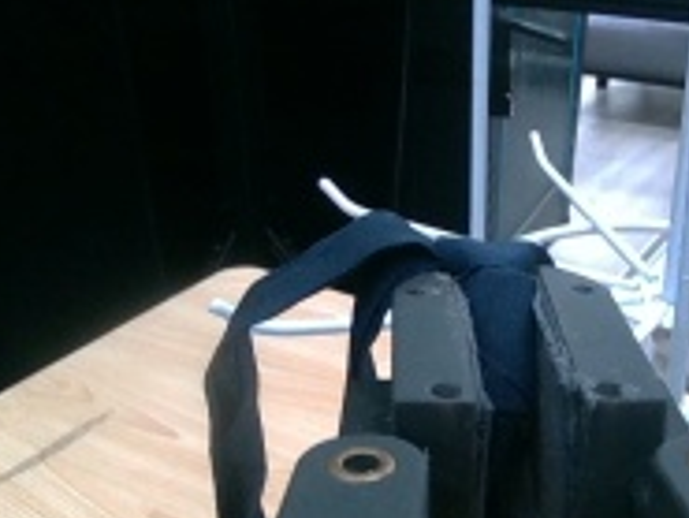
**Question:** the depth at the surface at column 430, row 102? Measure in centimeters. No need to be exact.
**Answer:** Estimated at 143 cm.

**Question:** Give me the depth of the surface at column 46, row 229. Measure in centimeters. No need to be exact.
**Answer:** Depth: 130 cm.

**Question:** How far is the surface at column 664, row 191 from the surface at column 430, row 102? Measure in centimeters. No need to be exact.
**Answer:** Roughly 144 cm.

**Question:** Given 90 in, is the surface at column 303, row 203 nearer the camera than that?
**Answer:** yes

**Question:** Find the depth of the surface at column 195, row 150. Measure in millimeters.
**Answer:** Maybe 1510 mm.

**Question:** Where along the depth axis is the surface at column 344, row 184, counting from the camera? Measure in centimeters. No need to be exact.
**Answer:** About 151 cm from the camera.

